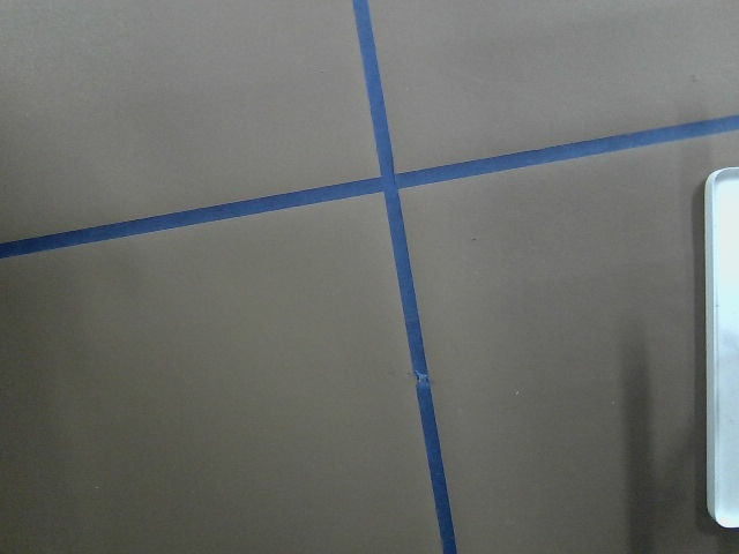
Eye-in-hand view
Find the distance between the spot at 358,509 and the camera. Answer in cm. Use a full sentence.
The picture puts the spot at 358,509 at a depth of 37.1 cm.
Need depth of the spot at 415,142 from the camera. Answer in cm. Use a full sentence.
From the lens, the spot at 415,142 is about 35.1 cm away.
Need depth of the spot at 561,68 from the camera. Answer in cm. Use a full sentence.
The spot at 561,68 lies at roughly 34.4 cm from the camera.
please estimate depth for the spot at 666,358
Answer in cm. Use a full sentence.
Looking through the camera, the spot at 666,358 is about 35.7 cm away.
